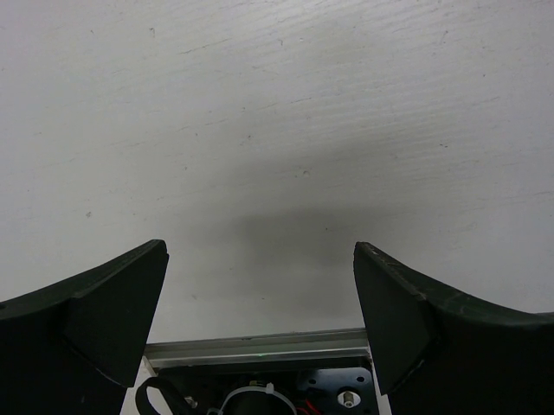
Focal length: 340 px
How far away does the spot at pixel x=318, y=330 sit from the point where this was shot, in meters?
0.276 m
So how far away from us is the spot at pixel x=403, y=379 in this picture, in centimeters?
9.1 cm
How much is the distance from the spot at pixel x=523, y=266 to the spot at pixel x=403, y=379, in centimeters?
18.7 cm
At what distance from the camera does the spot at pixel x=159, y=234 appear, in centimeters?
26.0 cm
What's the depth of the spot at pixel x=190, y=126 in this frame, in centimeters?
21.9 cm
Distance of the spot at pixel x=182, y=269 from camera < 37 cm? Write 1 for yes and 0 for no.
1
